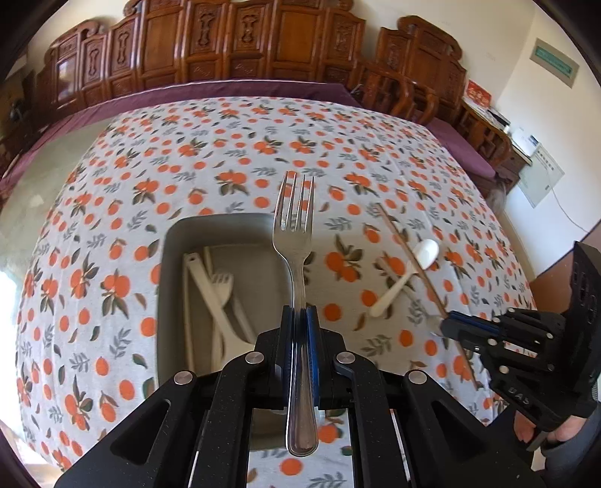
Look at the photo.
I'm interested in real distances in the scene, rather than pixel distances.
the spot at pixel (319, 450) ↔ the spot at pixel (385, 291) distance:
7.8 inches.
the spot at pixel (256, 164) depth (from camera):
13.7 inches.
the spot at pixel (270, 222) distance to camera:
9.1 inches.
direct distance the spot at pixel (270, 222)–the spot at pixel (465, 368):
12.4 inches.
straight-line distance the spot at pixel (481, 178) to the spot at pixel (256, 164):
47.1 inches.
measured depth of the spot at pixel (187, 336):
7.7 inches.
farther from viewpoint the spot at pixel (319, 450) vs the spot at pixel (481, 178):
The spot at pixel (481, 178).
